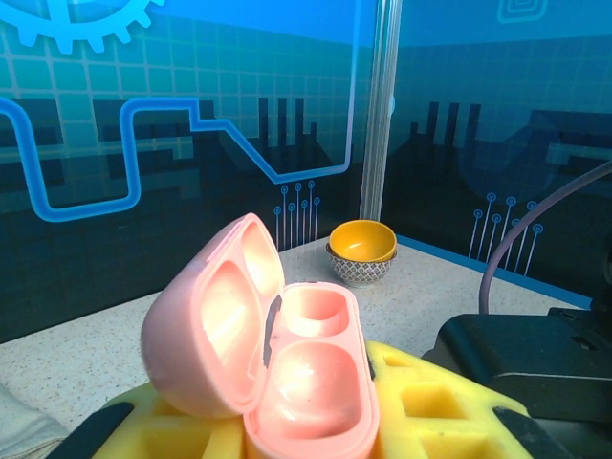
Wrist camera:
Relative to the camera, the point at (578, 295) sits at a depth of 64.5 cm.
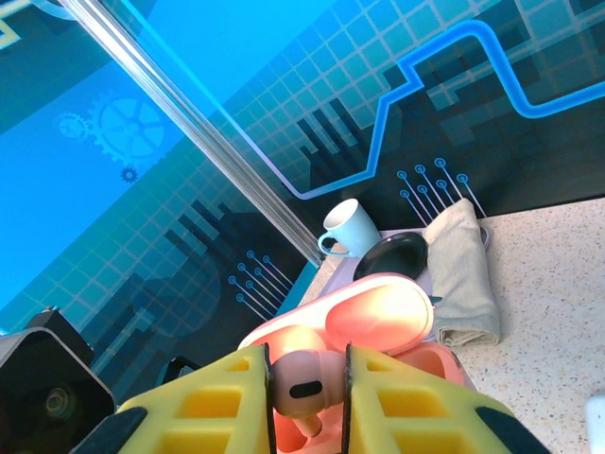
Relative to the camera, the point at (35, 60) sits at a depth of 63.6 cm.
